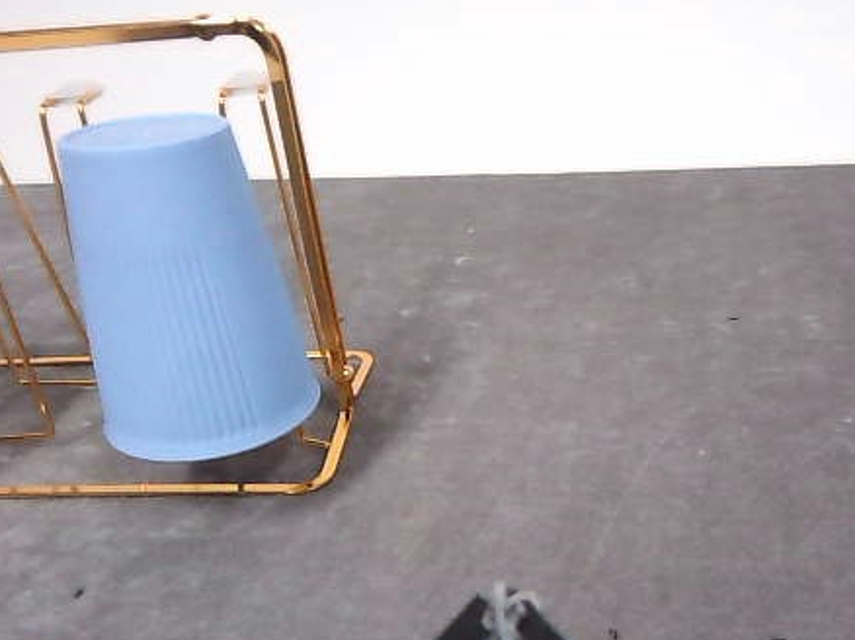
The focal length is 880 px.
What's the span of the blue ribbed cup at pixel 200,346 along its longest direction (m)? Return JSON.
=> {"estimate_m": 0.117}
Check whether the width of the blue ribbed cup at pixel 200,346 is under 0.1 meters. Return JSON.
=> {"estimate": true}
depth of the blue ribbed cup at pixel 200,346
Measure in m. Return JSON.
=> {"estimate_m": 0.306}
